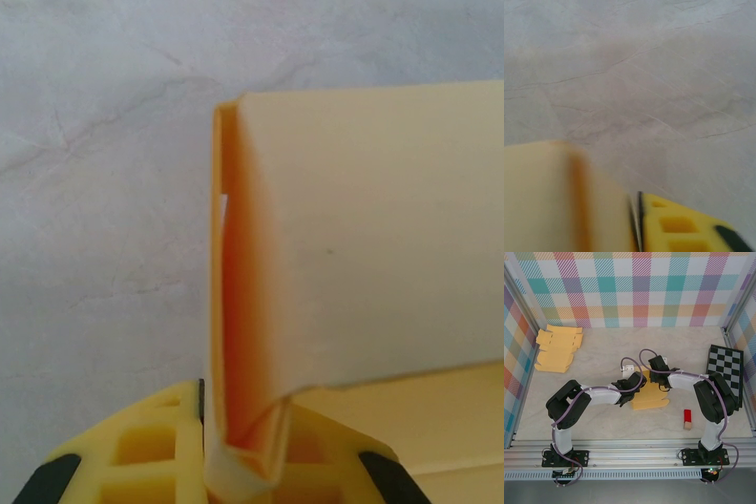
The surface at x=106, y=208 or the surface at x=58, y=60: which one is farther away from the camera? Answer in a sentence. It's the surface at x=58, y=60.
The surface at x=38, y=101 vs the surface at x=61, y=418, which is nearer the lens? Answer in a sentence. Pretty sure it's the surface at x=61, y=418.
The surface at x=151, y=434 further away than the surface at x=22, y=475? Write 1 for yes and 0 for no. 0
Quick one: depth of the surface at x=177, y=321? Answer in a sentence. I'd estimate 14.2 cm.
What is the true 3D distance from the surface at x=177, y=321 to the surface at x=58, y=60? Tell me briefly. approx 13.8 cm
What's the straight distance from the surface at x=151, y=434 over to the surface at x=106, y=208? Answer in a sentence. I'd say 10.8 cm.
